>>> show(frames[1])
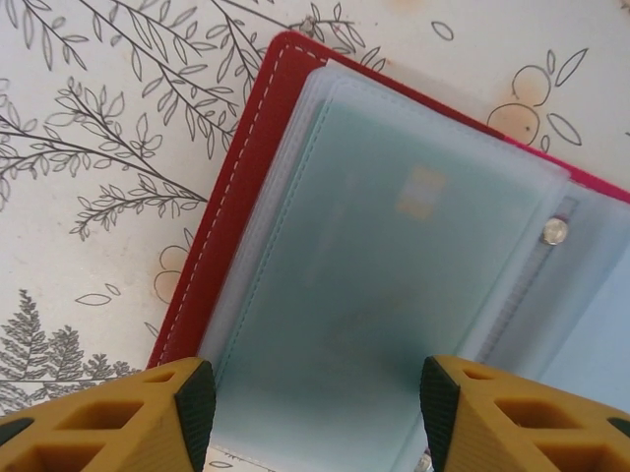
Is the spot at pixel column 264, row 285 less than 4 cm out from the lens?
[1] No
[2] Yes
[1] No

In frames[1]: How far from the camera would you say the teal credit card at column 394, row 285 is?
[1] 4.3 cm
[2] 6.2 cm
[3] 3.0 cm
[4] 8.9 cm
[4] 8.9 cm

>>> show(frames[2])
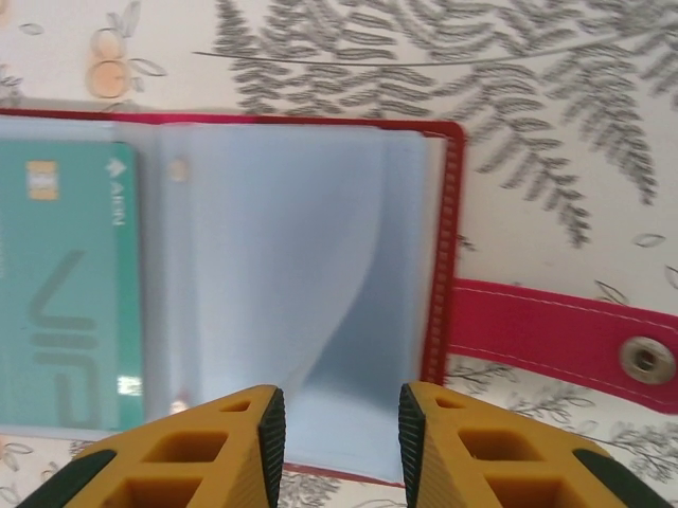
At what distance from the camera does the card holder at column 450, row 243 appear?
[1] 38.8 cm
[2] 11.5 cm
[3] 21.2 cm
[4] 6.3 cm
[2] 11.5 cm

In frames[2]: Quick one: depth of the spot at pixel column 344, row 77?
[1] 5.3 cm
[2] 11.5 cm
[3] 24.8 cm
[2] 11.5 cm

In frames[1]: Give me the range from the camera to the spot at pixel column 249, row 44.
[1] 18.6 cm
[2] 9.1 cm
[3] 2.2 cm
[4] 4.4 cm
[2] 9.1 cm

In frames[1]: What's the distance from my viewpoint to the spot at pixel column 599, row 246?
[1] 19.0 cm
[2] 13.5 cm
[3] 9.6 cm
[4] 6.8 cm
[3] 9.6 cm

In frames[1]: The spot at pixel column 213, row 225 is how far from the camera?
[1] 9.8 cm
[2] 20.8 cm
[1] 9.8 cm

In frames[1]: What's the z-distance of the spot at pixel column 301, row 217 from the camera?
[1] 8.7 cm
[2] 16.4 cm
[1] 8.7 cm

